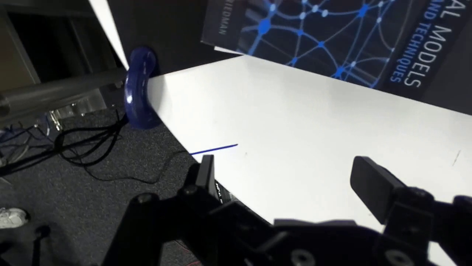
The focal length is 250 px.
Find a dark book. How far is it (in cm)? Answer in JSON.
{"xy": [376, 43], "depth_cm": 17.7}
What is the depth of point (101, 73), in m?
0.648
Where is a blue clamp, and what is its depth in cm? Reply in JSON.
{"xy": [141, 115], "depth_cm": 29.4}
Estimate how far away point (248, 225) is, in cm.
8.7
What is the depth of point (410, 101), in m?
0.269
